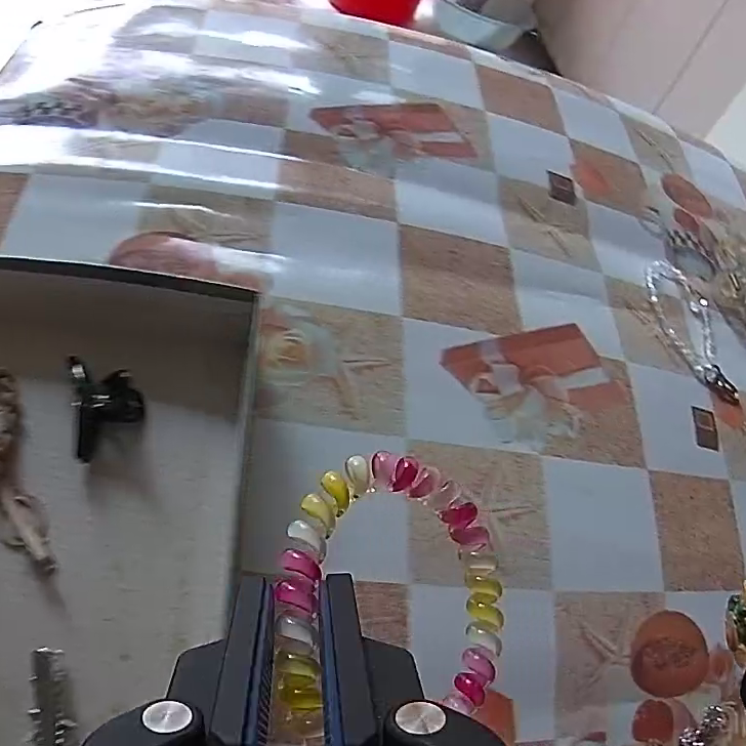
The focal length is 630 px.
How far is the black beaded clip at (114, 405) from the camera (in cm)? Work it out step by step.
Real size ≈ 2.7 cm
Opposite edges: (75, 409), (145, 403)
Size in the image = √((145 − 75)² + (409 − 403)²) = 70 px
Depth = focal length × real size / size in the image = 630 × 2.7 / 70 = 24.3 cm
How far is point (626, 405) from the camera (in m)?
0.302
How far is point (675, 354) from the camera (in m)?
0.328
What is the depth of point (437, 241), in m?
0.326
